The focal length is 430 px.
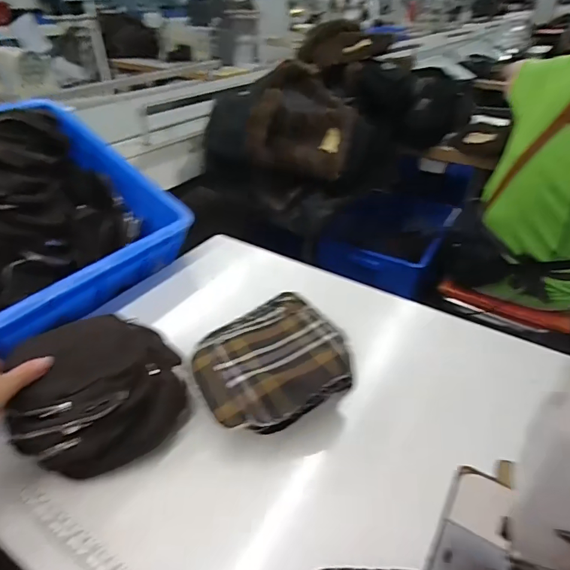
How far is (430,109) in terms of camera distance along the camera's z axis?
1290 mm

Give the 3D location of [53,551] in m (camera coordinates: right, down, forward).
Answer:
(-0.194, 0.224, 0.358)

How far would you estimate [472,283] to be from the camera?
1.068m

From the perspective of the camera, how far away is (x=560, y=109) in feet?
2.836

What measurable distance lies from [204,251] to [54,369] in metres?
0.365

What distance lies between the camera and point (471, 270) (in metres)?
1.058

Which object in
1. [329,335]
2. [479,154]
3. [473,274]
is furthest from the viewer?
[479,154]

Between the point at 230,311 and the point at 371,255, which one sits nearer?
the point at 230,311

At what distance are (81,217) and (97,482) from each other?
44.0cm

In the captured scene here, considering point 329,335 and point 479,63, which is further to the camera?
point 479,63

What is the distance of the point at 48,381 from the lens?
43.8 cm

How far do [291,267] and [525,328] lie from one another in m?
0.693

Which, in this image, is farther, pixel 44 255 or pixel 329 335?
pixel 44 255

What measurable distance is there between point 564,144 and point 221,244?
0.719 m

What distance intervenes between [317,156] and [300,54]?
0.580 meters

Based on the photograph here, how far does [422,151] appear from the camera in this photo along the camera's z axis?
4.374 ft

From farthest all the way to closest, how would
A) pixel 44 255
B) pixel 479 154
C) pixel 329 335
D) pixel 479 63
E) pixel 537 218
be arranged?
pixel 479 63 > pixel 479 154 > pixel 537 218 > pixel 44 255 > pixel 329 335

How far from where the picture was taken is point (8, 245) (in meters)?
0.592

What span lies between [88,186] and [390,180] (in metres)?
0.919

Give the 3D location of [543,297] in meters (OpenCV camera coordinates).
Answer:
(0.605, 0.030, 0.996)

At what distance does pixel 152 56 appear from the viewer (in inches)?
99.77

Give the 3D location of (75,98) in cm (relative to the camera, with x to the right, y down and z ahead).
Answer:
(-80.8, -72.0, 164.5)

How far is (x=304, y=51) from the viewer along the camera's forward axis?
1367 millimetres
